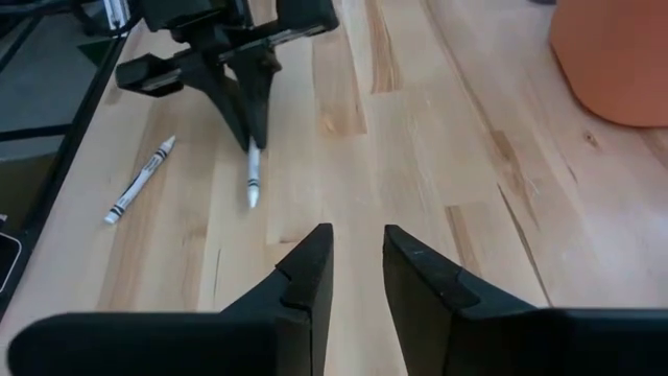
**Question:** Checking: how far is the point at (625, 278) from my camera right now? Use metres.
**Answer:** It's about 0.205 m away.

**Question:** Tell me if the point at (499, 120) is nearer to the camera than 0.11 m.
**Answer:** nope

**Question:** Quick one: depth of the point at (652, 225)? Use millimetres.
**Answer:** Roughly 221 mm from the viewpoint.

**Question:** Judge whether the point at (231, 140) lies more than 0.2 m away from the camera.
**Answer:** yep

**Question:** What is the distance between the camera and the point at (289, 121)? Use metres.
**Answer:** Close to 0.309 m.

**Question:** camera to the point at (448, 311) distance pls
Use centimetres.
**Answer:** The point at (448, 311) sits about 6.2 cm away.

